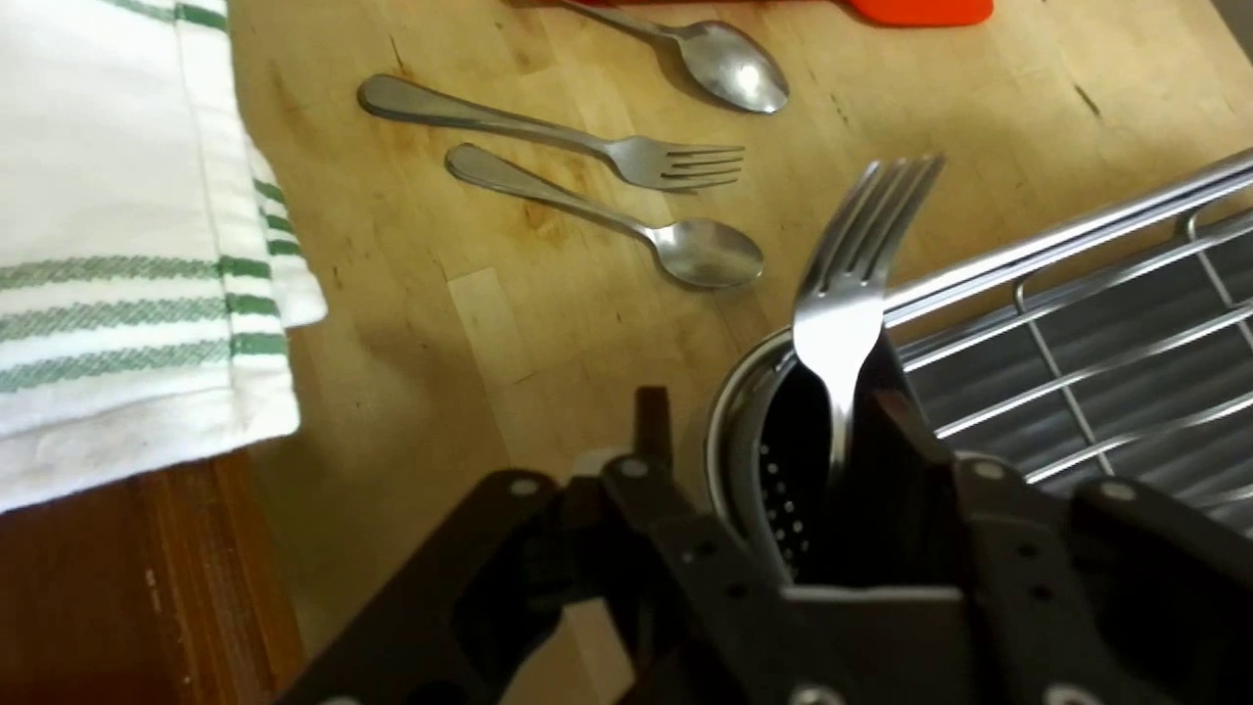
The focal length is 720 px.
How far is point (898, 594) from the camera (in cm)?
9.7
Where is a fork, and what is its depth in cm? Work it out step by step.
Pixel: (659, 164)
Edges: (358, 99), (735, 175)
Apparent size = sqrt((735 - 358)^2 + (175 - 99)^2) = 385 px
True size ≈ 19.8 cm
Depth = focal length * true size / apparent size = 720 * 19.8 / 385 = 37.0 cm
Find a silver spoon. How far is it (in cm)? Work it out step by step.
Pixel: (711, 258)
Edges: (450, 173), (761, 271)
Apparent size = sqrt((761 - 450)^2 + (271 - 173)^2) = 326 px
True size ≈ 16.4 cm
Depth = focal length * true size / apparent size = 720 * 16.4 / 326 = 36.2 cm
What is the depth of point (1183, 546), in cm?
10.3
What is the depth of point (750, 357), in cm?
22.1
